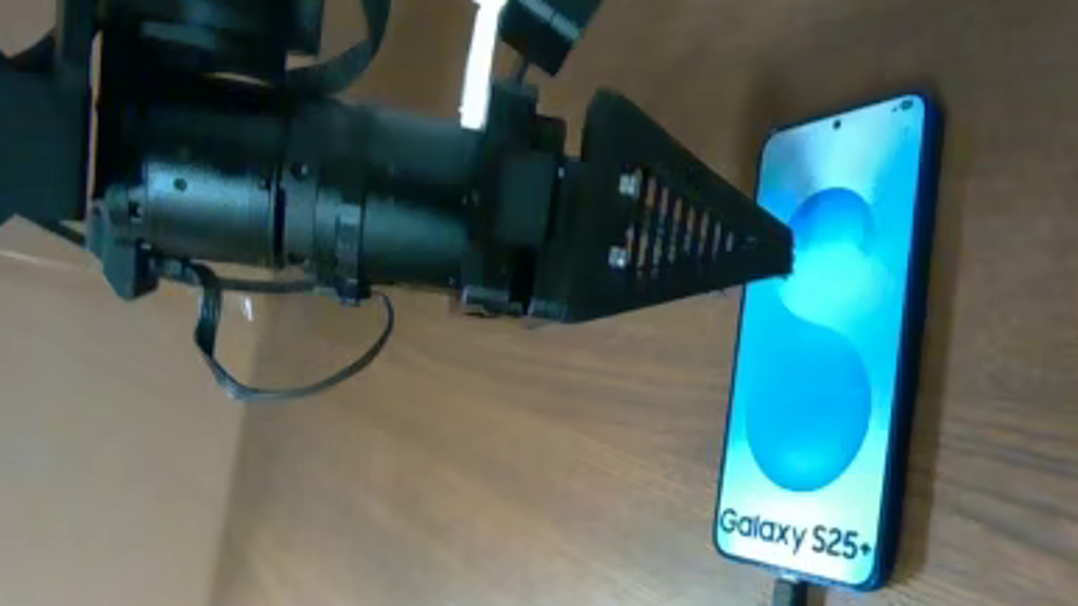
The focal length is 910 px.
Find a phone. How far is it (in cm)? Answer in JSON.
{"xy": [830, 316], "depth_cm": 30.3}
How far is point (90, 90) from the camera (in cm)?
23.5
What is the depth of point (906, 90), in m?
0.304
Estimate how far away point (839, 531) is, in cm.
28.7
